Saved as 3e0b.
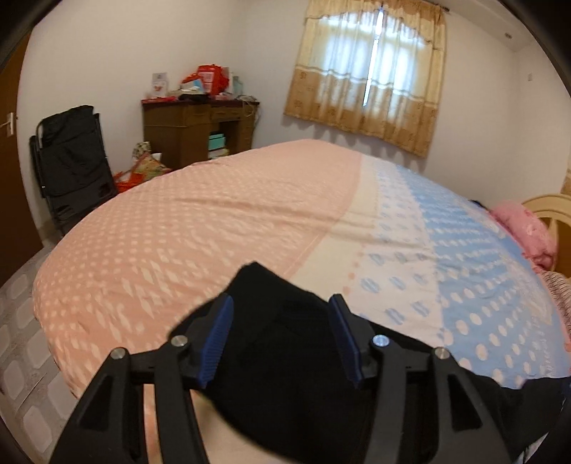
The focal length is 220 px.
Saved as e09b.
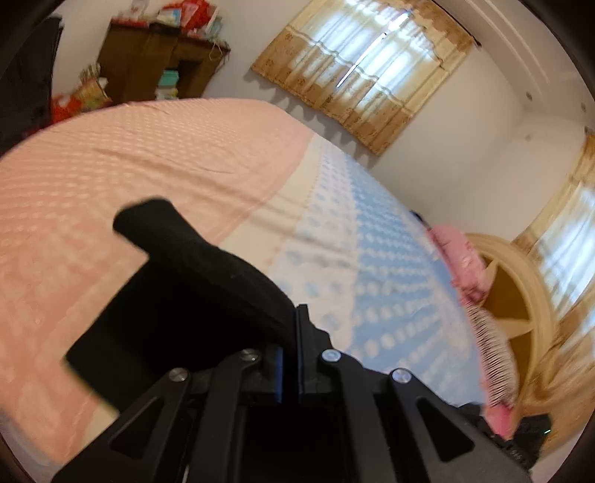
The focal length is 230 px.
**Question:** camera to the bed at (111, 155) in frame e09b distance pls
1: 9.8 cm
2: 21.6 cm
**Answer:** 2: 21.6 cm

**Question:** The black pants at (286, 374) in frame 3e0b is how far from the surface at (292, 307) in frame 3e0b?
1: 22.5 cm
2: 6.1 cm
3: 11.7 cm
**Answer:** 2: 6.1 cm

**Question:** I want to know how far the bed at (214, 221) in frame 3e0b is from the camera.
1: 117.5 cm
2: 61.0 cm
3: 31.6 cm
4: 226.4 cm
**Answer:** 3: 31.6 cm

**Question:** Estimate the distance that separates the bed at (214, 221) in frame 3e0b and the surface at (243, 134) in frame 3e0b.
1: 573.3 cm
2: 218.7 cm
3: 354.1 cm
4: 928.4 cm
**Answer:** 2: 218.7 cm

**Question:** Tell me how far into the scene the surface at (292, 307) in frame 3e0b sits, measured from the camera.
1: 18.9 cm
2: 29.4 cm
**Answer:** 1: 18.9 cm

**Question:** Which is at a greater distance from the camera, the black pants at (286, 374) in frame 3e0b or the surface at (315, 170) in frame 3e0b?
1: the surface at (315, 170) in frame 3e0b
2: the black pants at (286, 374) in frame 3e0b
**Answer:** 1: the surface at (315, 170) in frame 3e0b

